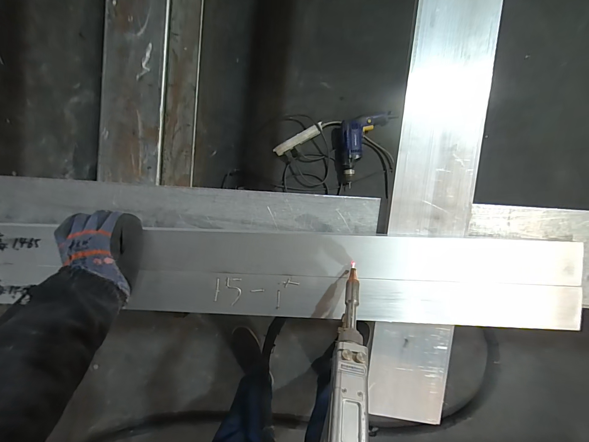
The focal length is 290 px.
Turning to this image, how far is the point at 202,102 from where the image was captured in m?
0.56

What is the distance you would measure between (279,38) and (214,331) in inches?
44.01

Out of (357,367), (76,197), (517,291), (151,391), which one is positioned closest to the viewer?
(357,367)

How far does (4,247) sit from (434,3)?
74.0 cm

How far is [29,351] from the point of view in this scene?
0.29 metres

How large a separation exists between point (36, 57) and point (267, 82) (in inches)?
33.54

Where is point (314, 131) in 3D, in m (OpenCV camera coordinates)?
(0.071, -0.321, 1.055)

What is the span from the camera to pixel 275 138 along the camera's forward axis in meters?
1.10

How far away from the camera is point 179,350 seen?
3.851 feet

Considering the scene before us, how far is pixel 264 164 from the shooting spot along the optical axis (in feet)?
3.62

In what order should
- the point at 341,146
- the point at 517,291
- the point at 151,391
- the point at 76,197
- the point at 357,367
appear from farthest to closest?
the point at 151,391 → the point at 341,146 → the point at 76,197 → the point at 517,291 → the point at 357,367

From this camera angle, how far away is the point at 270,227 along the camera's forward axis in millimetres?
483

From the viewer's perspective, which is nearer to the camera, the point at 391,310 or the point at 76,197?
the point at 391,310

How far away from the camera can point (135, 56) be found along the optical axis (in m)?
0.53

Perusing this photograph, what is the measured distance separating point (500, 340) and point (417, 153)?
1.02 m

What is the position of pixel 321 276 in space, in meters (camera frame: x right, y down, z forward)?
(0.039, 0.079, 0.418)

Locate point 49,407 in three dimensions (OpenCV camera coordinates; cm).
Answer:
(-22.7, 17.2, 27.3)

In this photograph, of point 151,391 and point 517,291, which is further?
point 151,391

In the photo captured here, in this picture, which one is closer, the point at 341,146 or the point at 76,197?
the point at 76,197

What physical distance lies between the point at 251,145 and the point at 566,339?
1.34m

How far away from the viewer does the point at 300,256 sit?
423 mm

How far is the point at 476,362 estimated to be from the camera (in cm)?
111.7

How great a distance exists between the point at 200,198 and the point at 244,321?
2.480 ft
